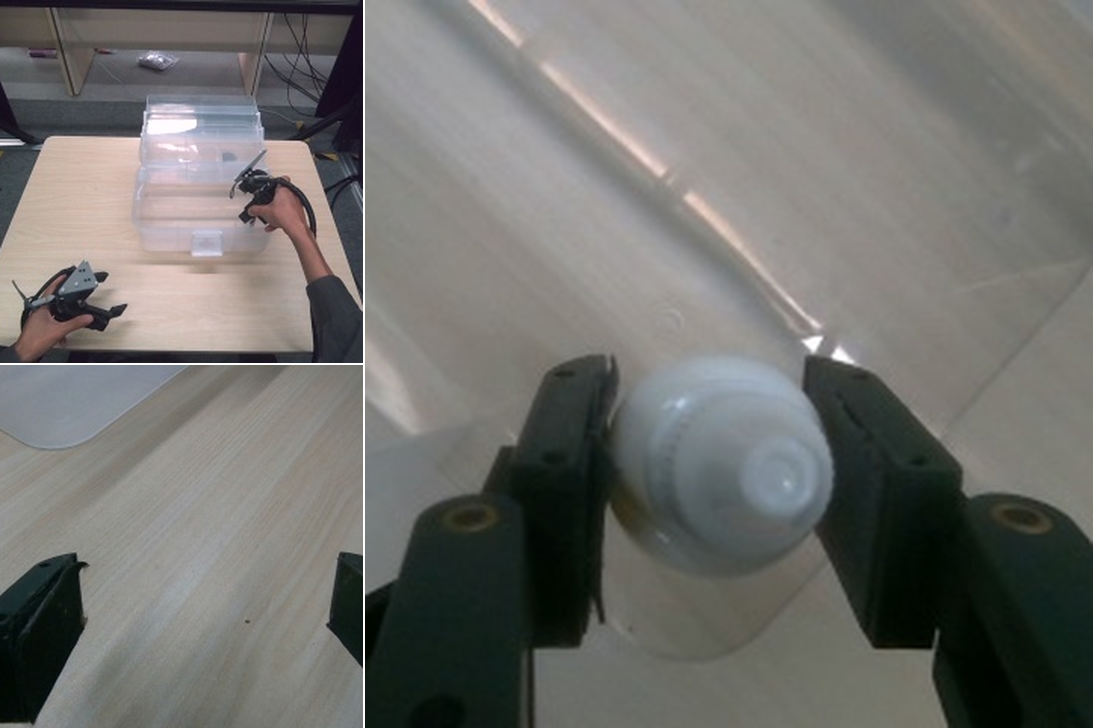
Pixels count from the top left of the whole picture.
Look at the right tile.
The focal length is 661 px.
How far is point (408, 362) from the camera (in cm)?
16.9
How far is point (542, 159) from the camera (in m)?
0.17
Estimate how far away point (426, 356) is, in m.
0.17
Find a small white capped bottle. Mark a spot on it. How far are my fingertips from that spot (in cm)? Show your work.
Where the fingertips would meet: pixel (694, 414), depth ≈ 11.2 cm
Small white capped bottle: pixel (724, 480), depth ≈ 7.4 cm
Forward = object depth − fingertip depth = 7.4 − 11.2 = -3.8 cm
Right of the fingertips ≈ 0.0 cm
Down from the fingertips ≈ 0.5 cm
Straight-line distance = √(forward² + right² + down²) = √((-3.8)² + 0.0² + 0.5²) = 3.8 cm
